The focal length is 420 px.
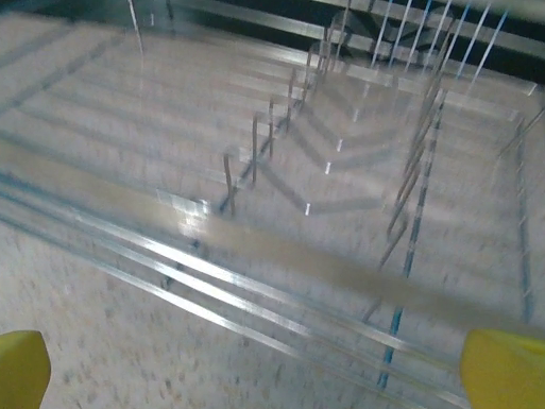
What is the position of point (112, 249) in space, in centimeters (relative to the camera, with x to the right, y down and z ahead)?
(-9.7, 2.7, 24.7)

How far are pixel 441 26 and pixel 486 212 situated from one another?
0.222 metres

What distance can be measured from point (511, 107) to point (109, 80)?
395 mm

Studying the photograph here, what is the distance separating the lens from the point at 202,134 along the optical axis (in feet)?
1.110

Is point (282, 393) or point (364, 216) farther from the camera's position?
point (364, 216)

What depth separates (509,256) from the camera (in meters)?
0.281

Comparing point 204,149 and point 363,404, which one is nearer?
point 363,404

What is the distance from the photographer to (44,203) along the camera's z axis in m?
0.264

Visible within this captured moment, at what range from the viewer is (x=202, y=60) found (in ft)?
1.408

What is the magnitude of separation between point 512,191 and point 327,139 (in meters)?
0.147

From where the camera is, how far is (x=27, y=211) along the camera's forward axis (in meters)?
0.258

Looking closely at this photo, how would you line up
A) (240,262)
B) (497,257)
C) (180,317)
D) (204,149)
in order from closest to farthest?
(180,317) < (240,262) < (497,257) < (204,149)

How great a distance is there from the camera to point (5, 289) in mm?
219

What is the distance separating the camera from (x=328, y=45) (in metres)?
0.451

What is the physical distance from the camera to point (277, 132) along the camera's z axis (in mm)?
352

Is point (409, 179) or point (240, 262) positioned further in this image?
point (409, 179)

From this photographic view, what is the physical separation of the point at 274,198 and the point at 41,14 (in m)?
0.383

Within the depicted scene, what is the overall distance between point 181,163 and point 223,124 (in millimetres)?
62

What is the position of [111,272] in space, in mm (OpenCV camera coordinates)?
(-93, 39, 235)

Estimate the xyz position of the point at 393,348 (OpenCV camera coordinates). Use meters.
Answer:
(0.063, 0.076, 0.224)

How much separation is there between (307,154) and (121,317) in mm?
188

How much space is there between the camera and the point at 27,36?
1.407 feet

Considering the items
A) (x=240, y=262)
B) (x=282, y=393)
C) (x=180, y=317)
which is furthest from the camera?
(x=240, y=262)
